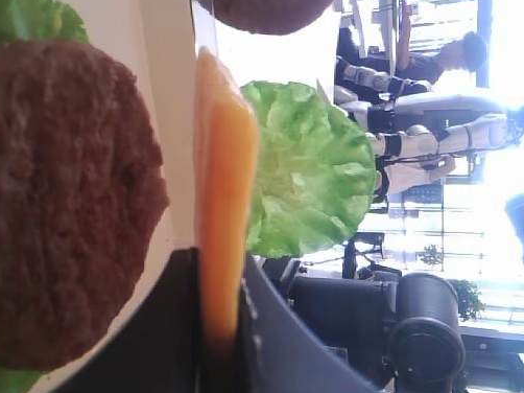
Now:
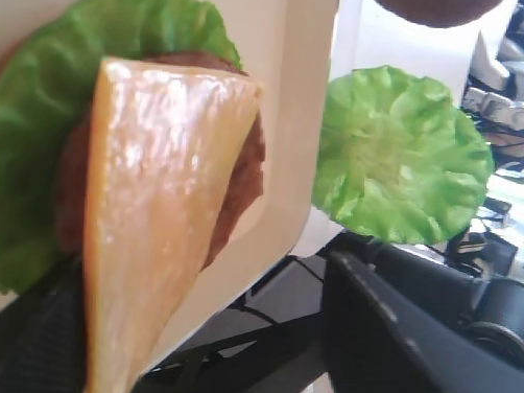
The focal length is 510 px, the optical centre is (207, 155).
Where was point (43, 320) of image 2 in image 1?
on the gripper
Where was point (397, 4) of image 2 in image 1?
[246, 20]
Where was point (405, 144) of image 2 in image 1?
[289, 151]
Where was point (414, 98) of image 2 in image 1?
[286, 104]
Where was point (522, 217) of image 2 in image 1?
[395, 246]
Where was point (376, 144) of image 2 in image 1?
[263, 160]
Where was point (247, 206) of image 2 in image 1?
[157, 221]
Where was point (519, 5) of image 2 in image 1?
[338, 57]
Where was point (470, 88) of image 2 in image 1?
hidden
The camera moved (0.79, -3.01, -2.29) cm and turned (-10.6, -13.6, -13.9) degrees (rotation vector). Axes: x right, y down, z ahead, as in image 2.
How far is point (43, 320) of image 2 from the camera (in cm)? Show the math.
In image 1: it moves with the camera, so can't triangulate
Depth by eye ≈ 8.5 cm
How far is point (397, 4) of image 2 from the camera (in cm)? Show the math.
In image 1: (246, 20)
Lens distortion: small
With the camera's turn undone = (246, 20) rotated by (10.6, 13.6, 13.9) degrees = (428, -67)
Parallax in y = -67 − 4 = -71 px
Pixels from centre = -67 − 155 = -222 px
Depth = (focal length × move down − pixels from centre × move ahead) / parallax = (510 × (-3.01) − (-222) × (-2.29)) / (-71) = (-1535.1 − 508.38) / (-71) = -2043.48 / (-71) = 28.8 cm
